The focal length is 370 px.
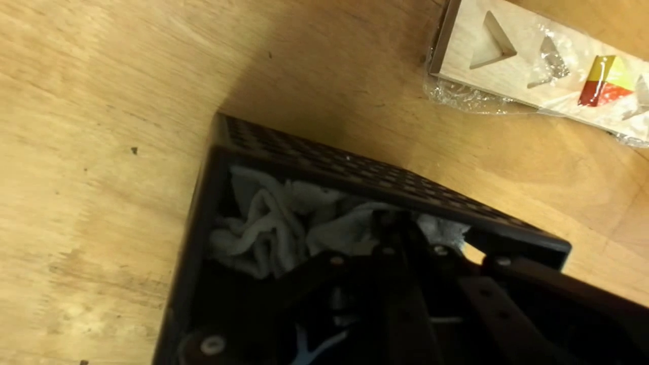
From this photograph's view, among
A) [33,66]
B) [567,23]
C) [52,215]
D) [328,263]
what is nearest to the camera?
[328,263]

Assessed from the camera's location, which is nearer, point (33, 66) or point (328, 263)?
point (328, 263)

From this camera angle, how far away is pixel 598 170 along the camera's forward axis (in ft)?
1.02

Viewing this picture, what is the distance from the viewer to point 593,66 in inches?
10.19

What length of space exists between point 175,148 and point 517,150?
244 millimetres

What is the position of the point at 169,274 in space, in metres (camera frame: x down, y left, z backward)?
(0.057, 0.100, -0.237)

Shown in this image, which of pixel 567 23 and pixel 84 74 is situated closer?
pixel 84 74

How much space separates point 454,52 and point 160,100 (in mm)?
177

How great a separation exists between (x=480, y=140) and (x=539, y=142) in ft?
0.18

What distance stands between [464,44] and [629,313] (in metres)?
0.18

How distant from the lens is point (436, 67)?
235mm

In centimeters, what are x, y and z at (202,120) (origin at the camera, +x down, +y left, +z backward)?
(-3.8, 7.3, -21.8)

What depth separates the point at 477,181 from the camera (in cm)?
28.2

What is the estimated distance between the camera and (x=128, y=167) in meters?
0.21

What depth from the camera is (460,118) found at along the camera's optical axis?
26.3 cm

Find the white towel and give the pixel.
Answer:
(268,223)

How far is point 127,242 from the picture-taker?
0.738ft

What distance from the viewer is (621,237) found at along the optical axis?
34.1 centimetres
